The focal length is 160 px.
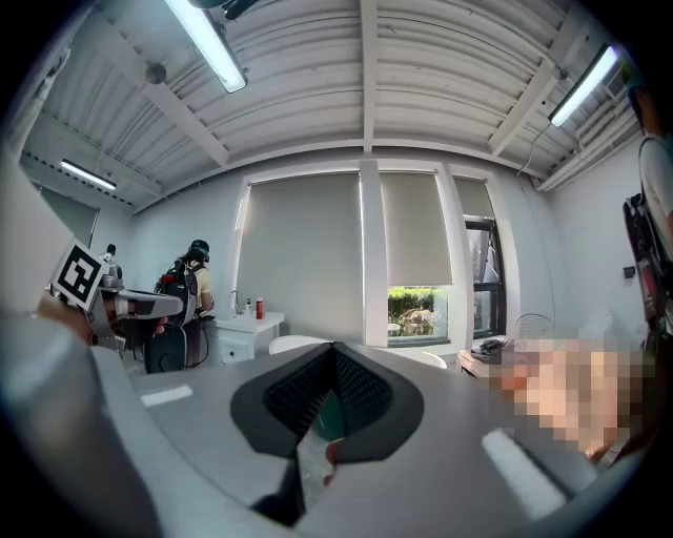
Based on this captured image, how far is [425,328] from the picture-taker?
169.3 centimetres

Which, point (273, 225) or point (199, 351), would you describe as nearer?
point (199, 351)

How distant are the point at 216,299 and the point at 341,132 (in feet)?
8.28

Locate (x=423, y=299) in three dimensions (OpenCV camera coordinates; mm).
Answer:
(1061, 403, 1745)

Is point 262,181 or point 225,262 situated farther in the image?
point 262,181

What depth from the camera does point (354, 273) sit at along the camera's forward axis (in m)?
1.67

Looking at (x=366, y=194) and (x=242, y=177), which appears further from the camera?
(x=242, y=177)

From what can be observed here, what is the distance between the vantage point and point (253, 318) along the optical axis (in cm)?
140.9

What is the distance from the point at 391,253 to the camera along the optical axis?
1.66 meters

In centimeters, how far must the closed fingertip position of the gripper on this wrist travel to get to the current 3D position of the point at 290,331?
174.2

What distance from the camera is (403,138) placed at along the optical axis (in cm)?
145.4

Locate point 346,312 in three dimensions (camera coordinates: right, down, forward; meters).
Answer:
(0.123, 0.481, 1.618)

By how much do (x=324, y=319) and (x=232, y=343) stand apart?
0.90m

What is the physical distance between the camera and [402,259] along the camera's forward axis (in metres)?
1.64

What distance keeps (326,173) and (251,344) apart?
2028 mm

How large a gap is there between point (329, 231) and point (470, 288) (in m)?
1.62

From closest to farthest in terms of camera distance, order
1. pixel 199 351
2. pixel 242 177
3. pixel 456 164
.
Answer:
pixel 199 351 → pixel 456 164 → pixel 242 177

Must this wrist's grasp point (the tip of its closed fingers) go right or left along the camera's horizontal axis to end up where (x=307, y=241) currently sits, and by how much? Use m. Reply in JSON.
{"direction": "left", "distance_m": 0.301}

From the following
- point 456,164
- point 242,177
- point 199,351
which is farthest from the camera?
point 242,177

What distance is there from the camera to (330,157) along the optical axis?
172.5 cm

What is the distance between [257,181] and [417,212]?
2170 millimetres

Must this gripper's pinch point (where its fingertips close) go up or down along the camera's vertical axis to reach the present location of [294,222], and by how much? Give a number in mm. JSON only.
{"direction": "up", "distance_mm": 581}

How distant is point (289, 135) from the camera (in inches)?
62.87

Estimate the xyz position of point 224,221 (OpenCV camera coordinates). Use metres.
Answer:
(-1.455, -0.600, 1.820)

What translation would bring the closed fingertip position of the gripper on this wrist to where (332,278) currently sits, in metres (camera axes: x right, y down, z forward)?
(-0.013, 0.080, 1.578)

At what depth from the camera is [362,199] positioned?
1646mm

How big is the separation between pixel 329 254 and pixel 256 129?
71.00 inches
